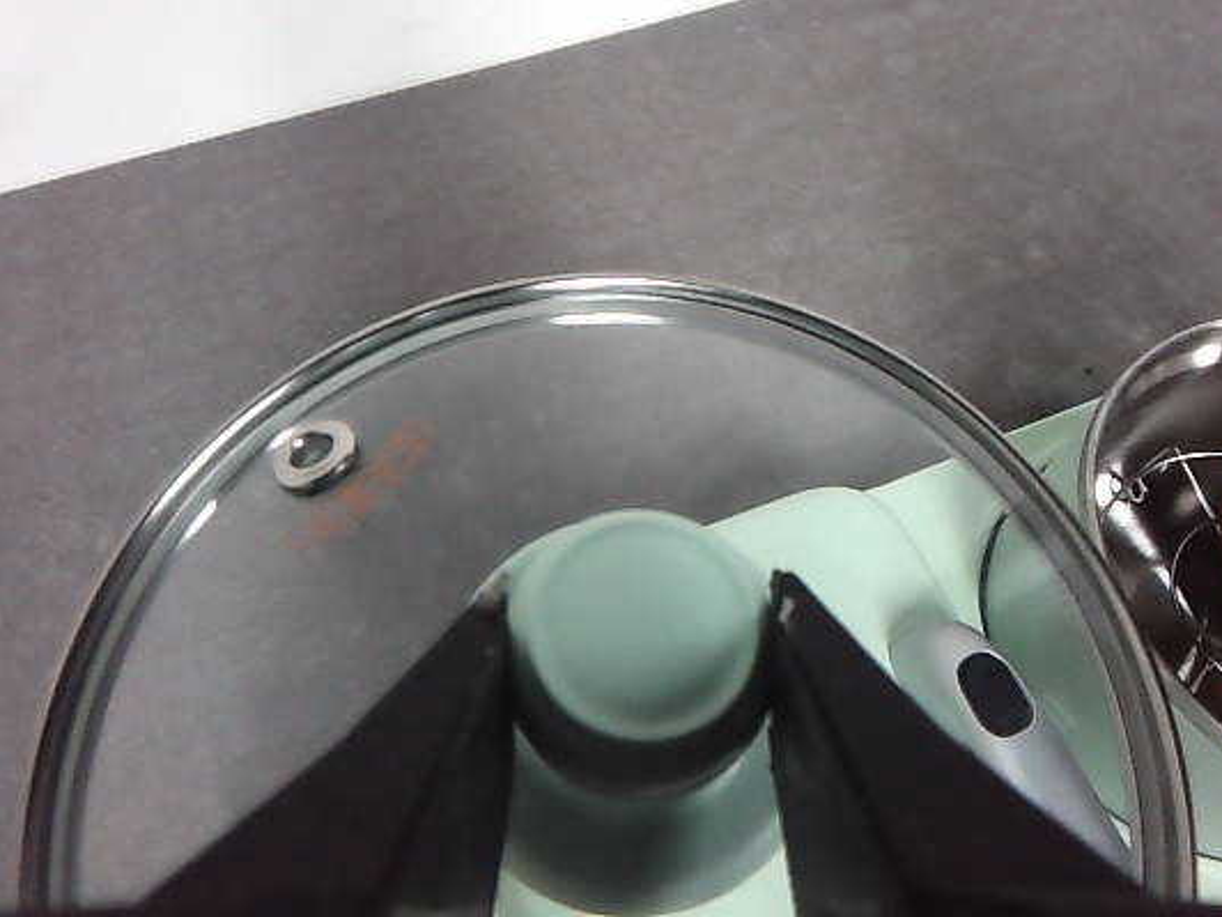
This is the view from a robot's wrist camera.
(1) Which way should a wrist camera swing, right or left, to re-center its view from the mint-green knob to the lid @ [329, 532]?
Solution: left
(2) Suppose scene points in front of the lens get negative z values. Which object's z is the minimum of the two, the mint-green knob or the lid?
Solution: the lid
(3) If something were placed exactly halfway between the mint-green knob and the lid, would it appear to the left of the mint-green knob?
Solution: yes
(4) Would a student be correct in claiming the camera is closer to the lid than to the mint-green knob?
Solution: no
